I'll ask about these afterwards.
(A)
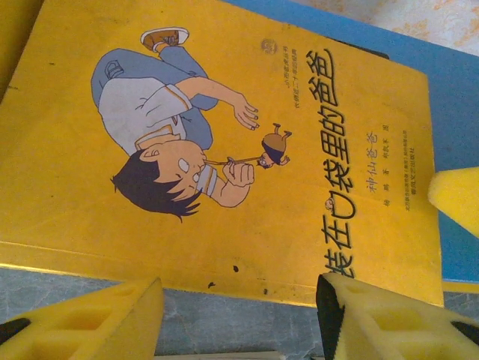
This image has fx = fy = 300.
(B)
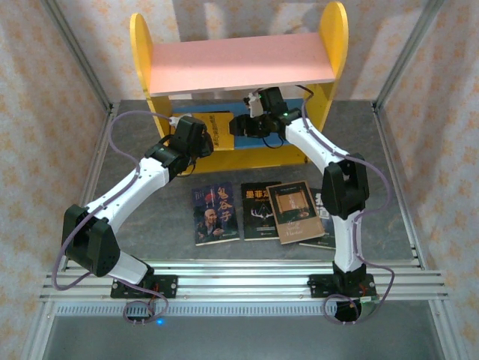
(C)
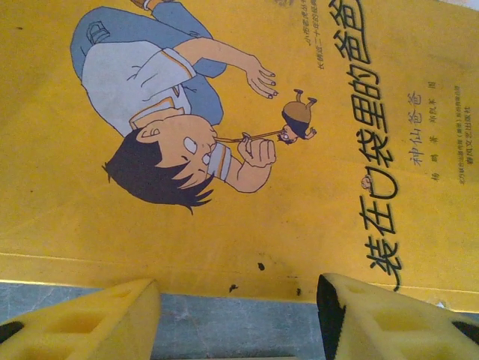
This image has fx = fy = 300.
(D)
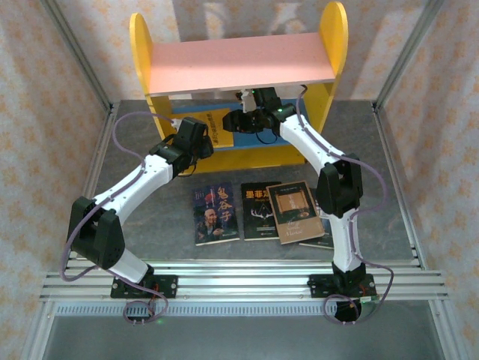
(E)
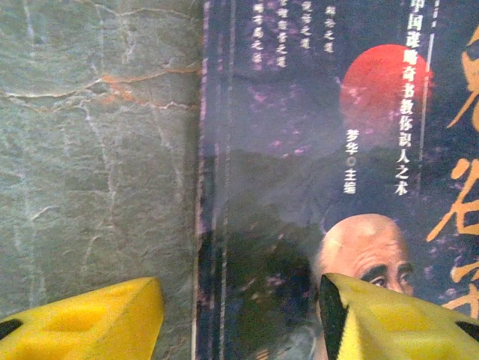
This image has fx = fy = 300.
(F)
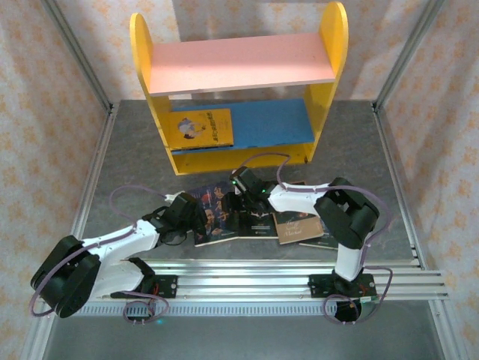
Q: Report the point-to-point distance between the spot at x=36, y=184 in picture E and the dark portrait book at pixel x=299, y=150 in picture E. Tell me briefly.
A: Estimated: 8.0 cm.
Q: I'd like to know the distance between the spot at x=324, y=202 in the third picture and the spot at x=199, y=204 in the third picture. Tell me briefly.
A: Estimated: 4.6 cm.
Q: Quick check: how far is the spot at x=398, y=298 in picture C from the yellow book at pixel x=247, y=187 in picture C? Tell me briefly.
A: Around 5.4 cm, point to point.
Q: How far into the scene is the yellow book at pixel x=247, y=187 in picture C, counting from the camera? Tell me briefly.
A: About 10.3 cm from the camera.
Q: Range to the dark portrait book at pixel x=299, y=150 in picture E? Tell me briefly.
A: Looks like 9.9 cm.
